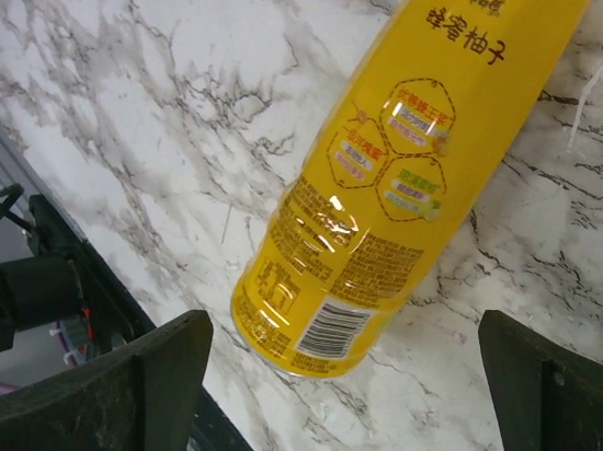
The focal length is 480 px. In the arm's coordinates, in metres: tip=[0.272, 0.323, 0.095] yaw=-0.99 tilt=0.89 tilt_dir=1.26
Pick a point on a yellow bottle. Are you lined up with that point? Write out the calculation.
Yellow bottle: pixel (430, 114)
Where the gripper would land if lowered straight down: (408, 290)
Offset right in the picture ~ 0.017 m
Offset up in the picture ~ 0.062 m
Picture right, in the arm's axes = (cos(yaw), sin(yaw)) = (cos(-0.99), sin(-0.99)) = (0.549, -0.836)
Picture up, in the arm's axes = (-sin(yaw), cos(yaw)) = (0.836, 0.549)
Move = offset right * picture right + offset up * picture up = 0.017 * (0.549, -0.836) + 0.062 * (0.836, 0.549) = (0.061, 0.020) m
New position = tip + move = (0.272, 0.323) + (0.061, 0.020) = (0.333, 0.343) m
Distance to move = sqrt(0.061**2 + 0.020**2) = 0.064 m
Lined up (within 0.02 m)? 0.064 >= 0.02, so no
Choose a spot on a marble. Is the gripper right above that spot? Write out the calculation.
Marble: pixel (161, 95)
Where the gripper would land if lowered straight down: (408, 290)
Offset right in the picture ~ -0.215 m
Offset up in the picture ~ 0.087 m
Picture right, in the arm's axes = (cos(yaw), sin(yaw)) = (cos(-0.99), sin(-0.99)) = (0.549, -0.836)
Picture up, in the arm's axes = (-sin(yaw), cos(yaw)) = (0.836, 0.549)
Move = offset right * picture right + offset up * picture up = -0.215 * (0.549, -0.836) + 0.087 * (0.836, 0.549) = (-0.045, 0.228) m
New position = tip + move = (0.272, 0.323) + (-0.045, 0.228) = (0.227, 0.551) m
Distance to move = sqrt((-0.045)**2 + 0.228**2) = 0.232 m
Lined up (within 0.02 m)? 0.232 >= 0.02, so no
